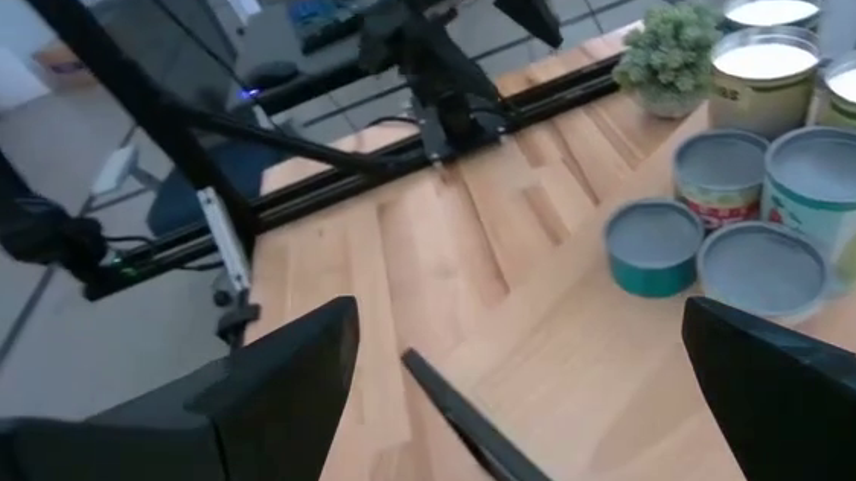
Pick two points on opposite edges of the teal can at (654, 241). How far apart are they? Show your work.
Real size: about 6.9 cm
Edge pixels: (654, 200), (654, 297)
Size in the image = 297 - 200 = 97 px
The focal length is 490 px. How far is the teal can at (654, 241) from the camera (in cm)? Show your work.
Depth = focal length * real size / size in the image = 490 * 6.9 / 97 = 34.9 cm
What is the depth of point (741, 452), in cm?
8.8
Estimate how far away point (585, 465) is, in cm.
27.4
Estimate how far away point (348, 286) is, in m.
0.635
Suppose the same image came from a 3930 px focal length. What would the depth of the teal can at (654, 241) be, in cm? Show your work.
Depth = focal length * real size / size in the image = 3930 * 6.9 / 97 = 279.6 cm
